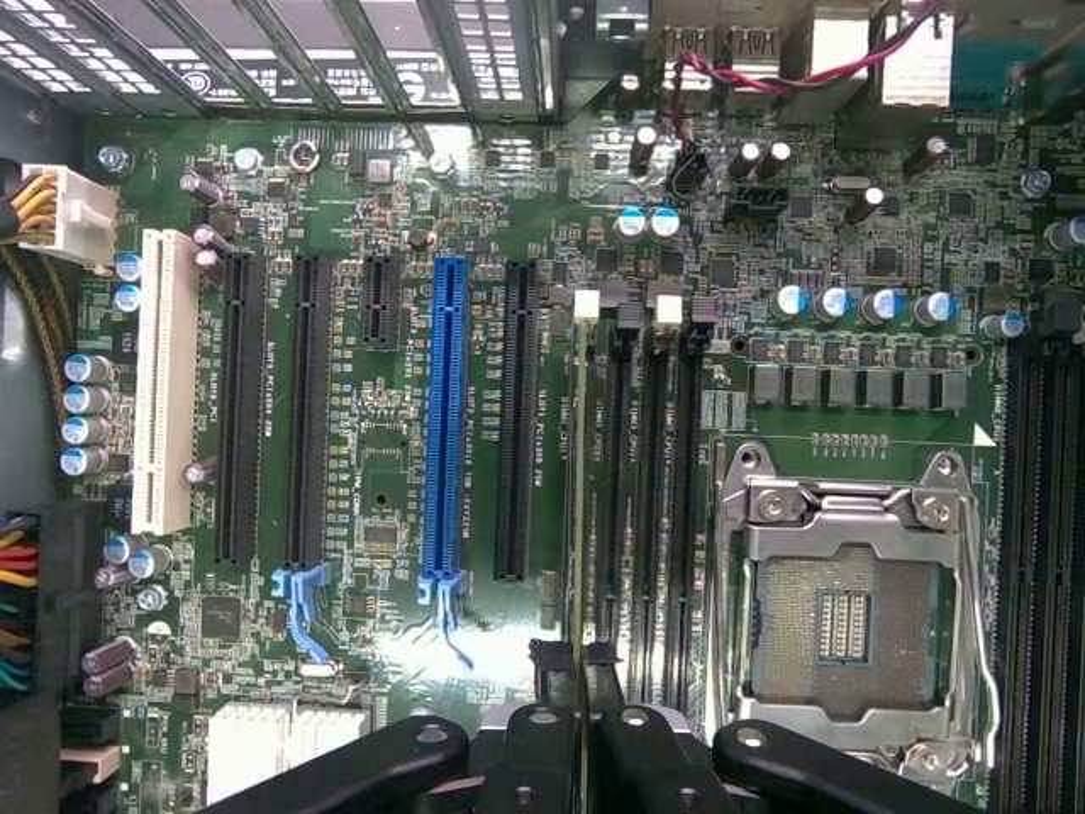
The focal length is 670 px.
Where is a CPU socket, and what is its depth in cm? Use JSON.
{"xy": [841, 628], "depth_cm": 19.0}
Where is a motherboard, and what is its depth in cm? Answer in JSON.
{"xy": [392, 507], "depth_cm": 19.7}
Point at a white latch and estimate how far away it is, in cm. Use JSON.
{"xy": [585, 304], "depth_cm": 17.7}
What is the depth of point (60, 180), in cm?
17.8
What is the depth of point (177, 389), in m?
0.190
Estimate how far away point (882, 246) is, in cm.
19.2
